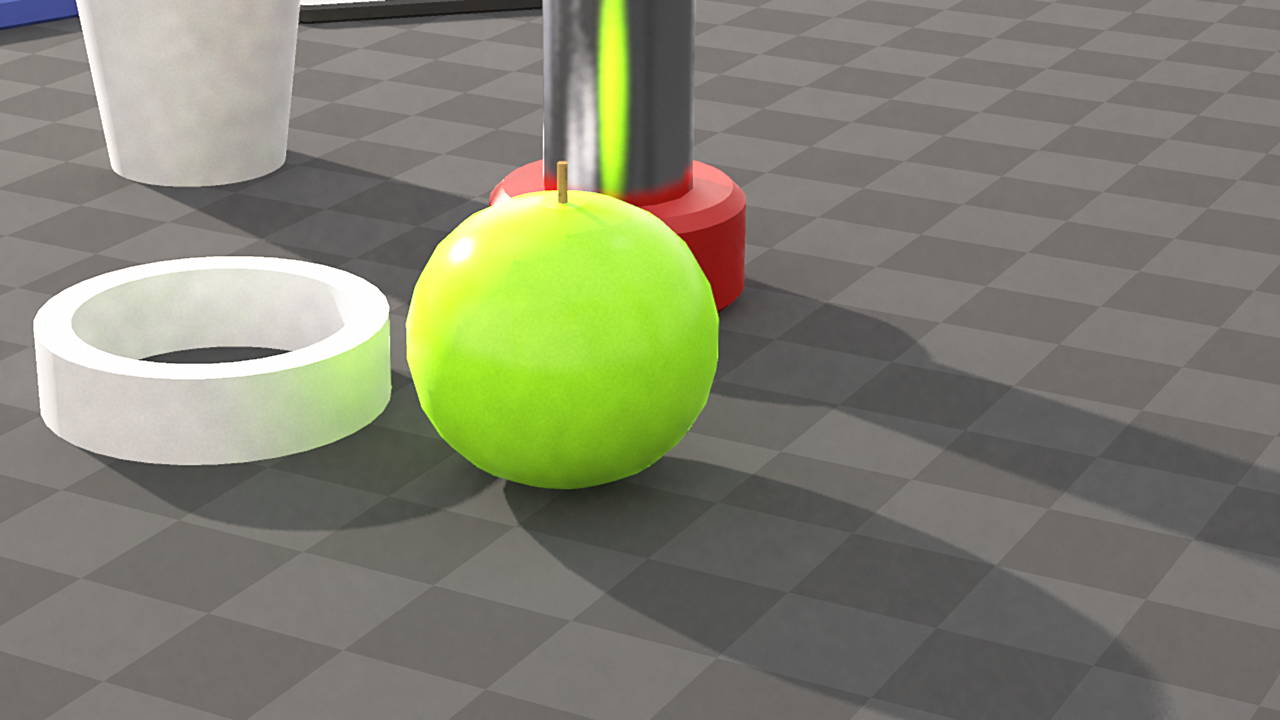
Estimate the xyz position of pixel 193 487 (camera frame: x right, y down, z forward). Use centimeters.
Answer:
(-11.3, 3.2, 64.9)

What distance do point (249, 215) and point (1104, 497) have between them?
0.333 meters

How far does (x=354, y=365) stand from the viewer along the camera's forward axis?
2.222ft

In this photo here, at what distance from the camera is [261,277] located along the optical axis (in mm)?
734

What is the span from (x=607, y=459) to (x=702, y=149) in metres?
0.323

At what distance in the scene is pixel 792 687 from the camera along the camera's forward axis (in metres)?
0.554

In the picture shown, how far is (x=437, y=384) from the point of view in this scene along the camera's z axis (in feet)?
2.051

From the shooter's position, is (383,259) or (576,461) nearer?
(576,461)

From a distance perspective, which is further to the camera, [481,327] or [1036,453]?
[1036,453]

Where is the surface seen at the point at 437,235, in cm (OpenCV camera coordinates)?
(-6.6, -4.1, 83.7)

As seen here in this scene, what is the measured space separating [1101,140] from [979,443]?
0.296 m

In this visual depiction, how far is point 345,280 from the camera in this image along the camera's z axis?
0.724m

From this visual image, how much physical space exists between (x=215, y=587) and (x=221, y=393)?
0.075 m

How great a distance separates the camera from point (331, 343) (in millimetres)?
678

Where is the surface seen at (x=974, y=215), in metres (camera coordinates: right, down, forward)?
(0.112, -0.048, 0.861)

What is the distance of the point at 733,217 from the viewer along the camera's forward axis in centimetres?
75.8

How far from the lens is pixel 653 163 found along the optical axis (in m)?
0.750

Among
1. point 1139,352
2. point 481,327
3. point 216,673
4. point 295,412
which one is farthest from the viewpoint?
point 1139,352

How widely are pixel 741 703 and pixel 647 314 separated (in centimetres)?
11.0

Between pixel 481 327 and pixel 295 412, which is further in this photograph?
pixel 295 412

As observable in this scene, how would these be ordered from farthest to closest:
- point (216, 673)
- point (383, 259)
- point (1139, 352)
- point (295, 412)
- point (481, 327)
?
1. point (383, 259)
2. point (1139, 352)
3. point (295, 412)
4. point (481, 327)
5. point (216, 673)

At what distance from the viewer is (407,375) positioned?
72.2 centimetres

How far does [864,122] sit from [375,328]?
327 mm
